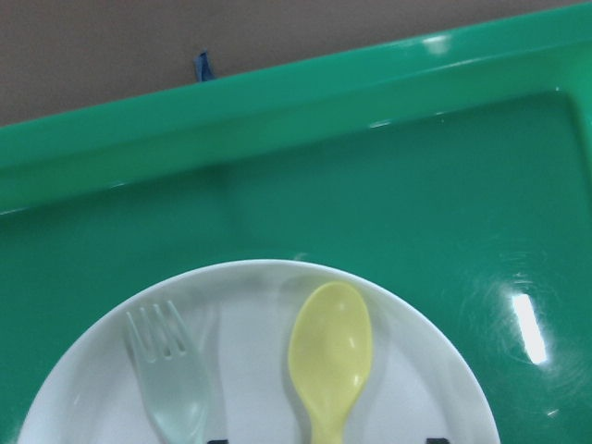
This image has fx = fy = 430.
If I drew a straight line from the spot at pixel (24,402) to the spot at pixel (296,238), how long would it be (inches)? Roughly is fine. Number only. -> 5
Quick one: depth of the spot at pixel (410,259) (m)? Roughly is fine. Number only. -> 0.19
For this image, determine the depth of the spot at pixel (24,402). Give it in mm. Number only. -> 180
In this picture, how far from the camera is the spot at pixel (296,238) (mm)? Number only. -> 186
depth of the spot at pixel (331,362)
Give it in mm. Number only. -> 177
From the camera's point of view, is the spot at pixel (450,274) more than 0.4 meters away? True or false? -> false
